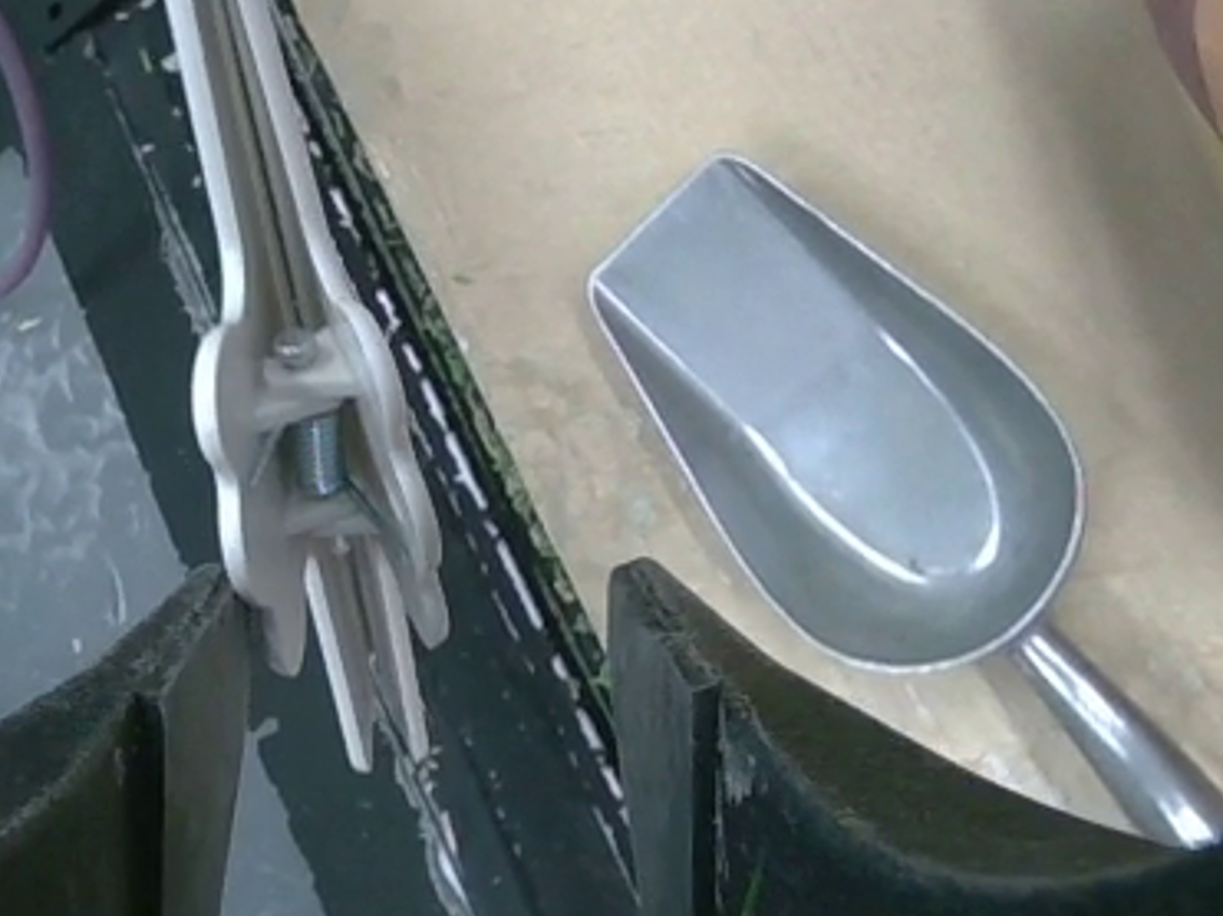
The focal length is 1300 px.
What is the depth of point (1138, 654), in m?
0.32
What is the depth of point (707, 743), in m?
0.09
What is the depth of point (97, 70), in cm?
46.2
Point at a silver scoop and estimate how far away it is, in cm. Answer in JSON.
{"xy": [888, 476], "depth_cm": 34.3}
